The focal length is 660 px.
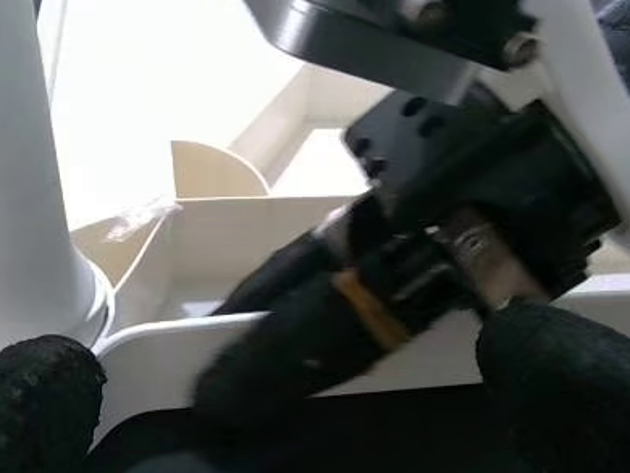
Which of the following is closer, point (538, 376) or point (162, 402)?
point (538, 376)

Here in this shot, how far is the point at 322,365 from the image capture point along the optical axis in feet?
0.530

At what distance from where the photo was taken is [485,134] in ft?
0.474

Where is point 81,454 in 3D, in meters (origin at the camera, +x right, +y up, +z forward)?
(-0.032, -0.030, 0.086)

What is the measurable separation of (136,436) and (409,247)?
0.285 feet

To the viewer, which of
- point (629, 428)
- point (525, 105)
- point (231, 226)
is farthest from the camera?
point (231, 226)

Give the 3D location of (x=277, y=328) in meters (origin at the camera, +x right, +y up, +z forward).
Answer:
(-0.010, -0.023, 0.163)

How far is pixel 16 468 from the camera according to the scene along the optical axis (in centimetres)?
6.7

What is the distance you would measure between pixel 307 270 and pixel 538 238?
0.064 meters

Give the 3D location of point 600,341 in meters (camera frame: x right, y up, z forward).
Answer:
(0.036, -0.014, 0.086)

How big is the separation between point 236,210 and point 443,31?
4.48 inches

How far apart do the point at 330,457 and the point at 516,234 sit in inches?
3.04

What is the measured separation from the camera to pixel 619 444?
7.4 centimetres

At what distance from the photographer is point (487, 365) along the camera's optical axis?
0.339ft

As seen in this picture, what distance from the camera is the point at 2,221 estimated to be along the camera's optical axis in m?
0.125

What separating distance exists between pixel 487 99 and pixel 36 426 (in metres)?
0.114

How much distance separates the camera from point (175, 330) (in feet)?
0.518

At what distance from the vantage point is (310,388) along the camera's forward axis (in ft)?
0.545

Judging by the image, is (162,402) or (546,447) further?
(162,402)

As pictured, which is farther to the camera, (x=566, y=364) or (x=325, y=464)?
(x=325, y=464)

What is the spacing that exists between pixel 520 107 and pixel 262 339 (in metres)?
0.079

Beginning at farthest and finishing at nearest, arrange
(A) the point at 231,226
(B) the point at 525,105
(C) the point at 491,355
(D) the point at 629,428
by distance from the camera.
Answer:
(A) the point at 231,226
(B) the point at 525,105
(C) the point at 491,355
(D) the point at 629,428

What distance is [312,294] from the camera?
0.531ft
